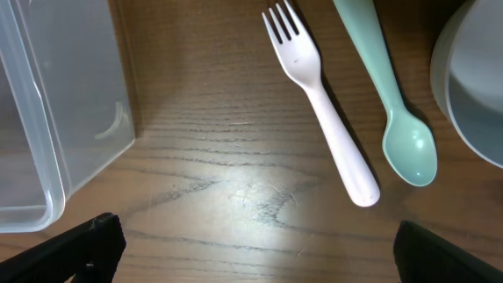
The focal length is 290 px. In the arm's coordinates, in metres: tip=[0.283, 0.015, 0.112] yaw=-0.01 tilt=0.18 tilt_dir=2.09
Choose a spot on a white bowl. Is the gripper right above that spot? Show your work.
White bowl: pixel (494, 83)
Where the gripper would land: (270, 136)
Error right in the picture ≈ 0.146 m
Error up in the picture ≈ 0.042 m
Picture right, in the arm's axes = (cos(yaw), sin(yaw)) = (cos(-0.01), sin(-0.01)) = (1.000, -0.010)
Picture up, in the arm's axes = (-sin(yaw), cos(yaw)) = (0.010, 1.000)
Move = error right * picture right + error up * picture up = 0.146 * (1.000, -0.010) + 0.042 * (0.010, 1.000) = (0.146, 0.041) m
Target = tip + move = (0.283, 0.015) + (0.146, 0.041) = (0.429, 0.056) m
Distance to move = sqrt(0.146^2 + 0.041^2) = 0.152 m
Lined up (within 0.02 m)? 0.152 >= 0.02, so no
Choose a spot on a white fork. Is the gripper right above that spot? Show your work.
White fork: pixel (322, 111)
Where the gripper would land: (270, 136)
Error right in the picture ≈ 0.036 m
Error up in the picture ≈ 0.021 m
Picture right, in the arm's axes = (cos(yaw), sin(yaw)) = (cos(-0.01), sin(-0.01)) = (1.000, -0.010)
Picture up, in the arm's axes = (-sin(yaw), cos(yaw)) = (0.010, 1.000)
Move = error right * picture right + error up * picture up = 0.036 * (1.000, -0.010) + 0.021 * (0.010, 1.000) = (0.036, 0.021) m
Target = tip + move = (0.283, 0.015) + (0.036, 0.021) = (0.319, 0.036) m
Distance to move = sqrt(0.036^2 + 0.021^2) = 0.042 m
Lined up (within 0.02 m)? 0.042 >= 0.02, so no
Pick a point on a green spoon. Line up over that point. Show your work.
Green spoon: pixel (389, 83)
Where the gripper would land: (270, 136)
Error right in the picture ≈ 0.078 m
Error up in the picture ≈ 0.042 m
Picture right, in the arm's axes = (cos(yaw), sin(yaw)) = (cos(-0.01), sin(-0.01)) = (1.000, -0.010)
Picture up, in the arm's axes = (-sin(yaw), cos(yaw)) = (0.010, 1.000)
Move = error right * picture right + error up * picture up = 0.078 * (1.000, -0.010) + 0.042 * (0.010, 1.000) = (0.078, 0.041) m
Target = tip + move = (0.283, 0.015) + (0.078, 0.041) = (0.361, 0.056) m
Distance to move = sqrt(0.078^2 + 0.041^2) = 0.088 m
Lined up before the move (within 0.02 m)? 0.088 >= 0.02, so no
